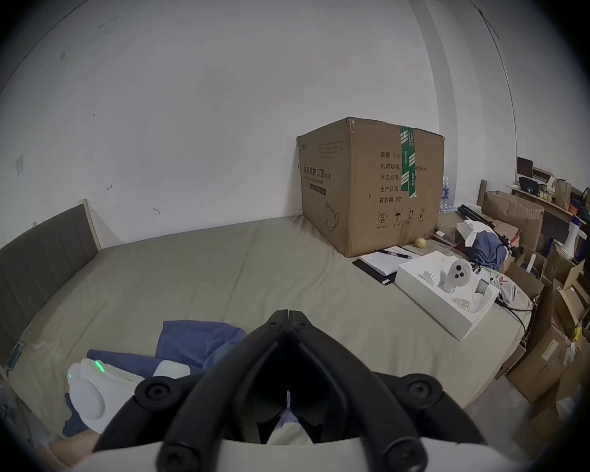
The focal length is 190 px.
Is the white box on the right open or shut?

open

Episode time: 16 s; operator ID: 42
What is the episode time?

The episode time is 16 s.

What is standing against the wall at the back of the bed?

a large cardboard box

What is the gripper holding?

nothing visible

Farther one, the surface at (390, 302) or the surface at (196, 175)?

The farther one is the surface at (196, 175).

